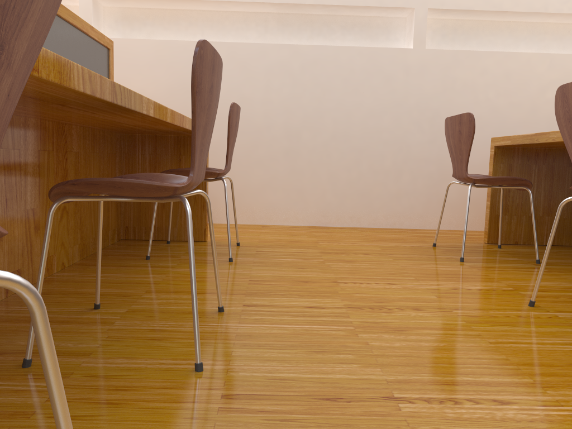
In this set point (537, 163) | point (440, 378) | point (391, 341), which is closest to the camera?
point (440, 378)

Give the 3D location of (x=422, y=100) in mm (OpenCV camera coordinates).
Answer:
(917, -764, 3327)

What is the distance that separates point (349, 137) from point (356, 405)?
260 cm

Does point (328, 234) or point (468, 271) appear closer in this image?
point (468, 271)

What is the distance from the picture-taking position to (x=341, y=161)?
336 centimetres

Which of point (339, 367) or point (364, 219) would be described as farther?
point (364, 219)

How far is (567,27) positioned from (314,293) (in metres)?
3.08

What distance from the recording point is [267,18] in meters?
3.46

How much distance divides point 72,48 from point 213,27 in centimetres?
159

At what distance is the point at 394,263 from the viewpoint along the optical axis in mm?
2218

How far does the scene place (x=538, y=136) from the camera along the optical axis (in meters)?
2.32

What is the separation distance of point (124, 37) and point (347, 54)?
1.56 m

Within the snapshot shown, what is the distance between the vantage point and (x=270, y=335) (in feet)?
4.14

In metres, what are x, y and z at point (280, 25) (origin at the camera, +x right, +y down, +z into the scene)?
(-0.04, -1.32, 3.47)

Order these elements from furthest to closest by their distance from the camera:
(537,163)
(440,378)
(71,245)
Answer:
(537,163), (71,245), (440,378)

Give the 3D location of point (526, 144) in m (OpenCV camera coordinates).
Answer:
(1.22, -0.35, 2.52)

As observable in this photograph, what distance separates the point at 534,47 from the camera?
3515 millimetres

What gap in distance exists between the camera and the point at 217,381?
0.99 meters

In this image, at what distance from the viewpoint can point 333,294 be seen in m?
1.66

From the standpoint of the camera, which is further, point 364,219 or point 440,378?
point 364,219

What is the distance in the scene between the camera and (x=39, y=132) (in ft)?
5.56

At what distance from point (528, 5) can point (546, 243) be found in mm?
1603

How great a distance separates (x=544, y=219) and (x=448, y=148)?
2.57 feet
